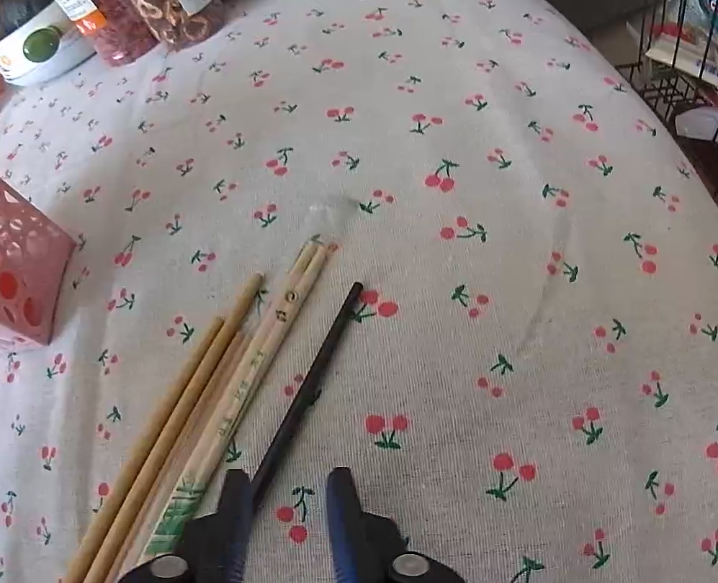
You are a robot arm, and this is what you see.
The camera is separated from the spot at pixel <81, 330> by 18.1 cm.
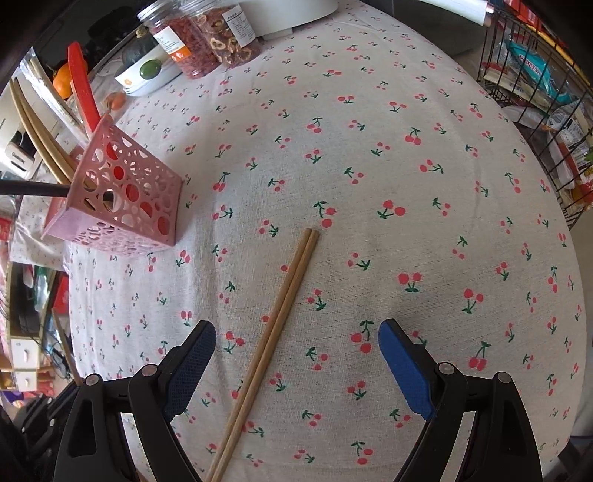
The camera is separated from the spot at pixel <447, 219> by 11.8 cm.
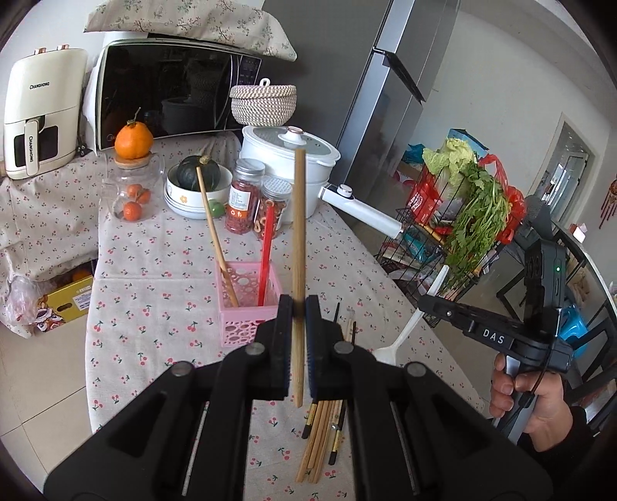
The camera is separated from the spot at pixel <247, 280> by 31.5 cm.
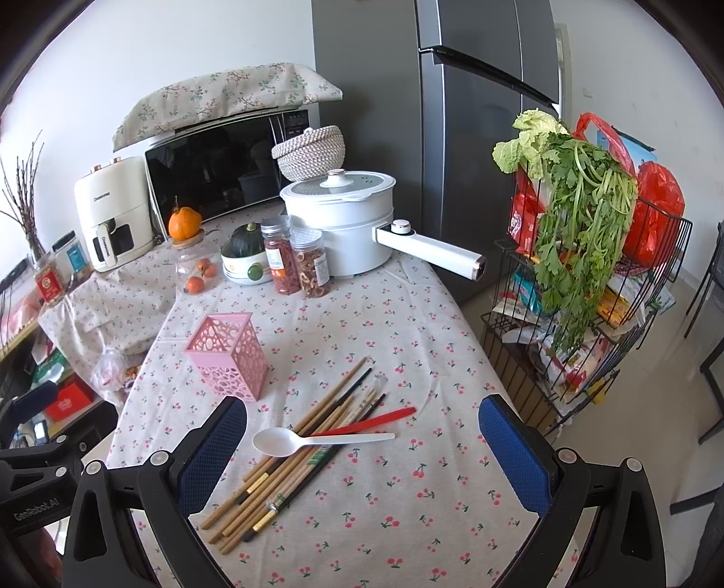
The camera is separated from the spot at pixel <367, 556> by 19.1 cm.
